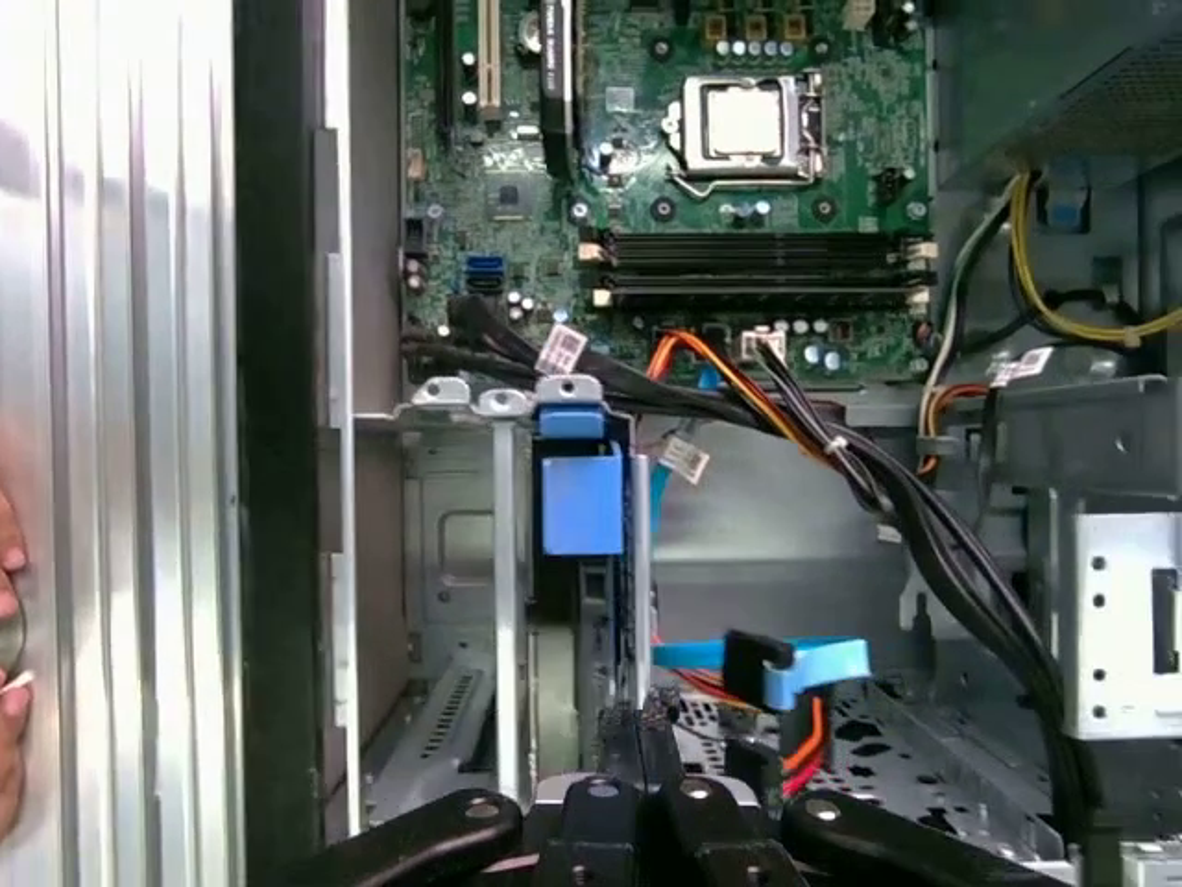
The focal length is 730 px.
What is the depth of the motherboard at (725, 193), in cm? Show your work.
Real size ≈ 24.5 cm
Opposite edges: (405, 193), (929, 193)
Apparent size = 929 - 405 = 524 px
Distance = focal length * real size / apparent size = 730 * 24.5 / 524 = 34.1 cm
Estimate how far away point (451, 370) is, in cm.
32.0
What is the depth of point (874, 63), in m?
0.339
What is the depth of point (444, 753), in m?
0.244
